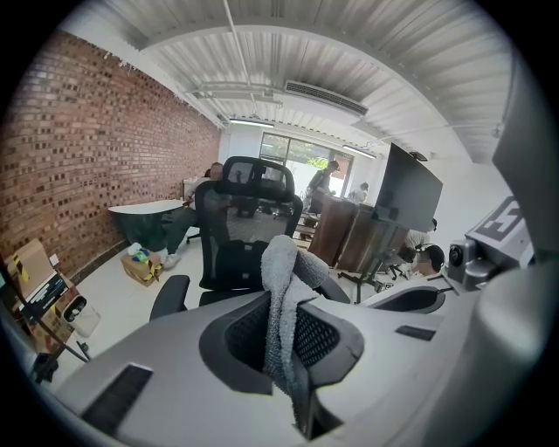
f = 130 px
Which is nearer to the camera, would you say: the point at [294, 220] or the point at [213, 154]?
Answer:
That would be the point at [294, 220].
I'd like the distance from the camera to the point at [371, 116]. (in feet) No need to be exact.
Answer:
Roughly 6 ft.
camera to the point at [175, 130] distance pls
(in feet) No need to be exact.
Answer:
It's 5 ft away.
How big is the depth gap between the point at [162, 164] and the point at [221, 225]? (in feet) No need to be exact.
Answer:
About 4 ft.
Less than 0.1 ft from the camera: is that where the point at [276, 323] is?
Answer:
Nope.
